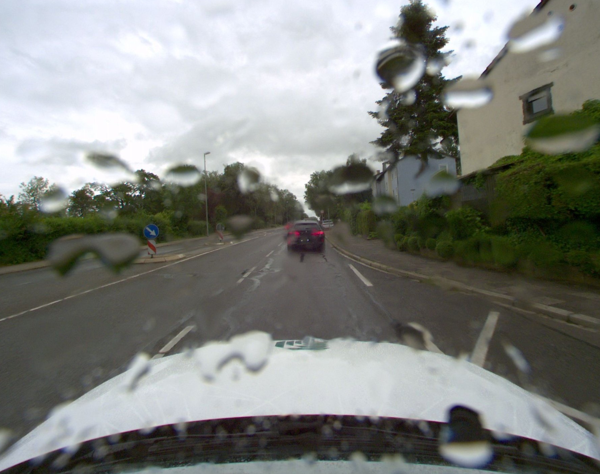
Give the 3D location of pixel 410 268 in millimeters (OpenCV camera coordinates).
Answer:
(3019, 841, 9064)

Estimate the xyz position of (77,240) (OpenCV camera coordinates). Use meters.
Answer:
(-13.31, 0.17, 19.38)

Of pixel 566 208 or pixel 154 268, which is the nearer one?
pixel 566 208

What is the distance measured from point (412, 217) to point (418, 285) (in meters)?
7.38

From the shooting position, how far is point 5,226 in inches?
582

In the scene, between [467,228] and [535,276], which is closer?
[535,276]

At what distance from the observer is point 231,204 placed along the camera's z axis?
64715 mm

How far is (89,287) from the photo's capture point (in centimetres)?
793

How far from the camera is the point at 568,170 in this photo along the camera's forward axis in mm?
6644

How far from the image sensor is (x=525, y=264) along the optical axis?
776 centimetres

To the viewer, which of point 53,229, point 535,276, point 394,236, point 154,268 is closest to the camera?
point 535,276

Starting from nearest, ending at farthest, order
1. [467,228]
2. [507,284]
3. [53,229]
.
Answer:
[507,284] < [467,228] < [53,229]

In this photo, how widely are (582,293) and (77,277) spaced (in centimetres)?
1219

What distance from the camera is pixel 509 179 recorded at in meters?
7.86

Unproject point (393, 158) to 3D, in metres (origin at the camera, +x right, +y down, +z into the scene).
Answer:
(7.94, -6.69, 27.64)

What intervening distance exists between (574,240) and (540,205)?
1.03m

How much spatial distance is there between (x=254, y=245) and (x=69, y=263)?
945cm

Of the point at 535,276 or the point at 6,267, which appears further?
the point at 6,267

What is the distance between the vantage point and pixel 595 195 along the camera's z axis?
618cm

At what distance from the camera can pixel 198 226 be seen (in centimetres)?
4122

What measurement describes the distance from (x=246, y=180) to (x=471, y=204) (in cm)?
6110

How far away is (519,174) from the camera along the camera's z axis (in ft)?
25.0

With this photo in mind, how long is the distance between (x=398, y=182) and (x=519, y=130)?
114 ft
